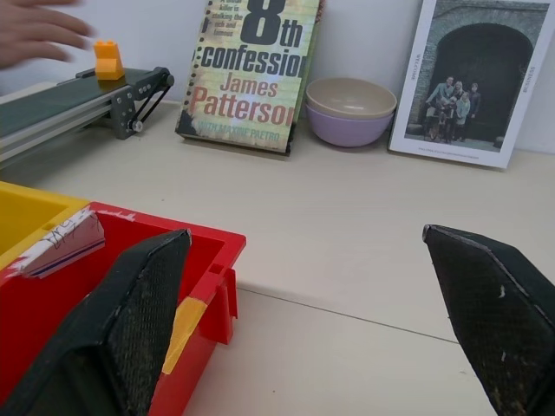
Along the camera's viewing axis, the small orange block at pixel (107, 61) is 21in out.
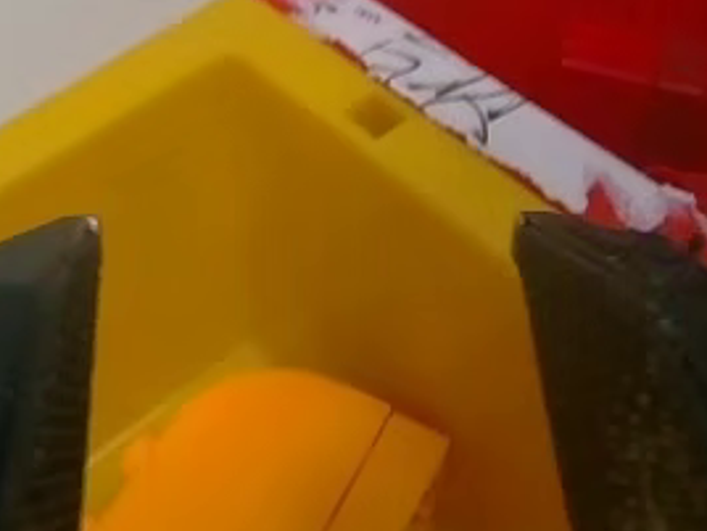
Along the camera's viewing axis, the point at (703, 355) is 3in out.
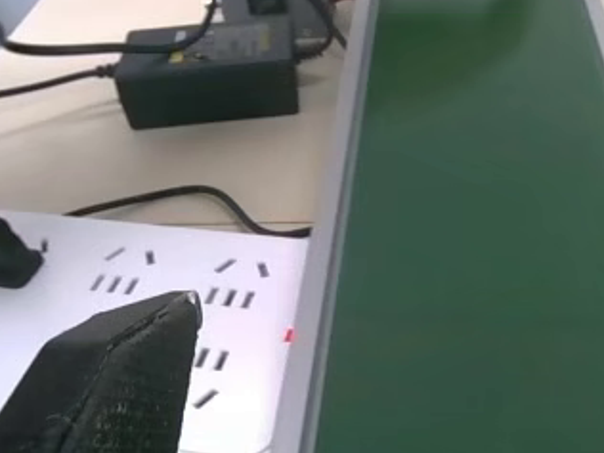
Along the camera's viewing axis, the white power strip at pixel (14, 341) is 10in out.
